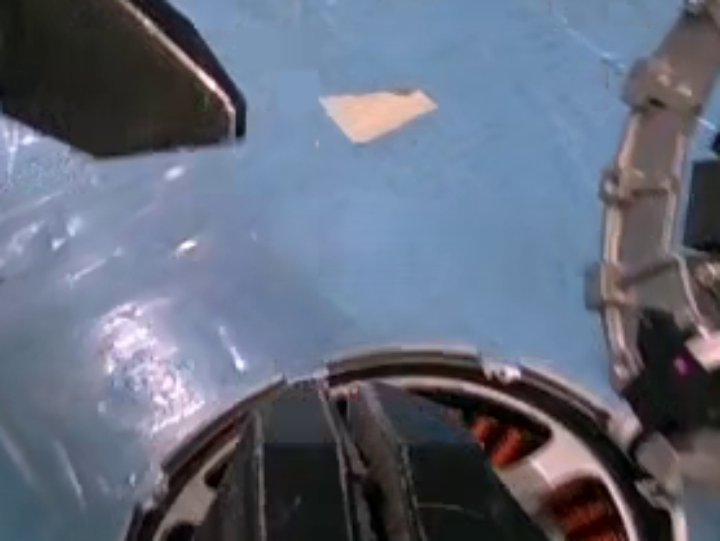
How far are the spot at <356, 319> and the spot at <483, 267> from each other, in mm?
32

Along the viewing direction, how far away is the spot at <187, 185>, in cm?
29.3

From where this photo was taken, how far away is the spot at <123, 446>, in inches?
9.2

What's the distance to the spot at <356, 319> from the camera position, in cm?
24.3

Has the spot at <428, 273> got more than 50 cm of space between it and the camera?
No.

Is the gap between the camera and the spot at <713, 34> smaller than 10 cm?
No.

